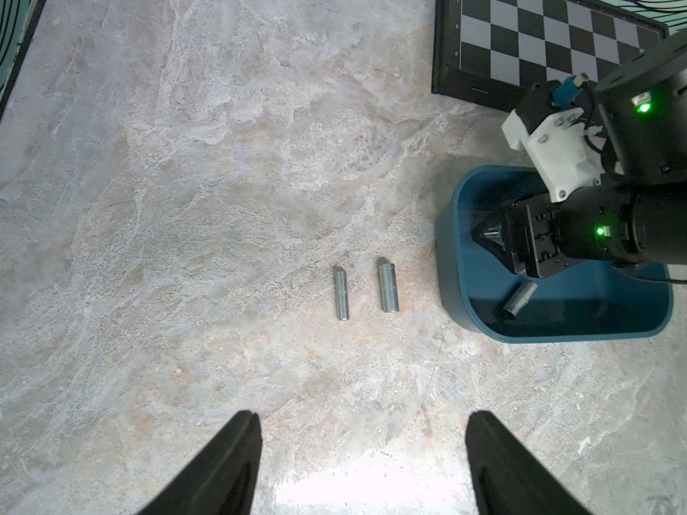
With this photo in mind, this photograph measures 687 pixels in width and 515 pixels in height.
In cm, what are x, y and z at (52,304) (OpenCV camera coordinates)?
(-25.2, 3.8, 27.0)

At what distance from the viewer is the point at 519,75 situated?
13.73 inches

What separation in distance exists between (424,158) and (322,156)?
125 mm

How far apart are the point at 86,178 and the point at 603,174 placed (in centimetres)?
46.5

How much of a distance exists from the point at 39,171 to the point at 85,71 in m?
0.109

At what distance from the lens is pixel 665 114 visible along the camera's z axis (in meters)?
0.143

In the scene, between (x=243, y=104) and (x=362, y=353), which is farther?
(x=243, y=104)

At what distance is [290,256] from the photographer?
0.305 m

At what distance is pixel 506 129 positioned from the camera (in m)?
0.270

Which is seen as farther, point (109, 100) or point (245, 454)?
point (109, 100)

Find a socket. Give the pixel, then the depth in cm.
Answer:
[520, 300], 30.6 cm

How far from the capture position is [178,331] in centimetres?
27.7

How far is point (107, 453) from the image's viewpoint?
0.821 feet

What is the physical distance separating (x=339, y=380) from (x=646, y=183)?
274 millimetres

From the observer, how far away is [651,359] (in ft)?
1.066

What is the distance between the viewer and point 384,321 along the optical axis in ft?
0.986

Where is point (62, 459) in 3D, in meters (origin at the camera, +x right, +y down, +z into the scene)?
(-0.224, 0.153, 0.246)

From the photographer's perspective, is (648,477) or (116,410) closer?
(116,410)
